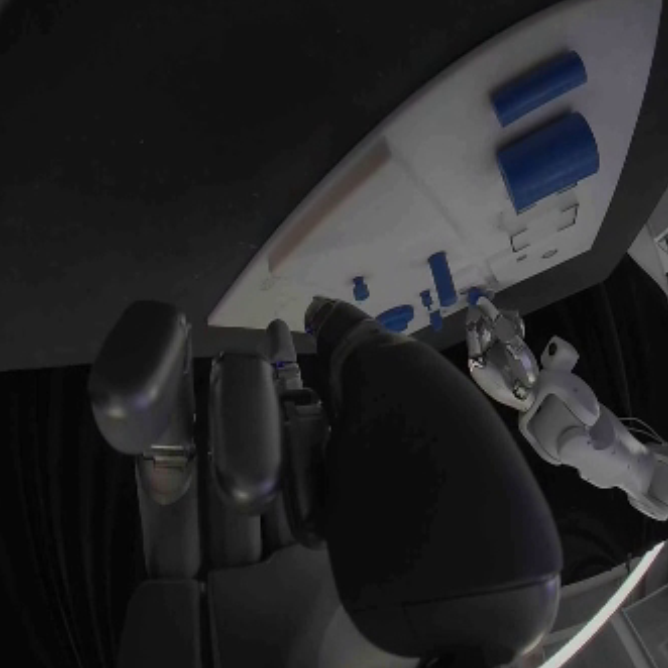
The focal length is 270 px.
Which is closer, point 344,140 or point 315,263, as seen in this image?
point 344,140

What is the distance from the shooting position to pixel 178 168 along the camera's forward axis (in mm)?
122

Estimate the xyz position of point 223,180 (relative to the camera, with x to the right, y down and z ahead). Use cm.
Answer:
(-6.2, -7.0, 13.8)

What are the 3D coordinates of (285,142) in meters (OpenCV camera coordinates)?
(-0.025, -0.080, 0.129)

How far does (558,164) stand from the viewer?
0.390ft

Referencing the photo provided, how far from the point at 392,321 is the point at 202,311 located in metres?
0.240

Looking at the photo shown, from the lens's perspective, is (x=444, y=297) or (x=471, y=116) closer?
(x=471, y=116)

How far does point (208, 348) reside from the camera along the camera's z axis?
0.330m

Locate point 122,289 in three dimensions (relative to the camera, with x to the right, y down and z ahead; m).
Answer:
(-0.170, -0.033, 0.181)

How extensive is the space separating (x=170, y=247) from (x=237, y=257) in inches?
2.00

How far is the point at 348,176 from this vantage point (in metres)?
0.145

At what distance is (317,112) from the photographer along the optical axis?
0.119 m

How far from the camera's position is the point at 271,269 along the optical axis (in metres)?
0.190

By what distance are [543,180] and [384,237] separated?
111mm

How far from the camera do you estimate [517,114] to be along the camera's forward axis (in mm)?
105

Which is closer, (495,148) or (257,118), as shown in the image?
(257,118)

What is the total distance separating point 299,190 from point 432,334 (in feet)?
1.643

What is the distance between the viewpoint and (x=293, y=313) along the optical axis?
0.991 feet

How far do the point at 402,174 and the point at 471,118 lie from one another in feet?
0.156

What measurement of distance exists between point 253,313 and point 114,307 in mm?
136

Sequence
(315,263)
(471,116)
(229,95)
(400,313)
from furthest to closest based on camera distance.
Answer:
(400,313), (315,263), (471,116), (229,95)

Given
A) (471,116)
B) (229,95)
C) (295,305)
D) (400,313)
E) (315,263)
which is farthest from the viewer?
(400,313)

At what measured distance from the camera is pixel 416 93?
0.375ft
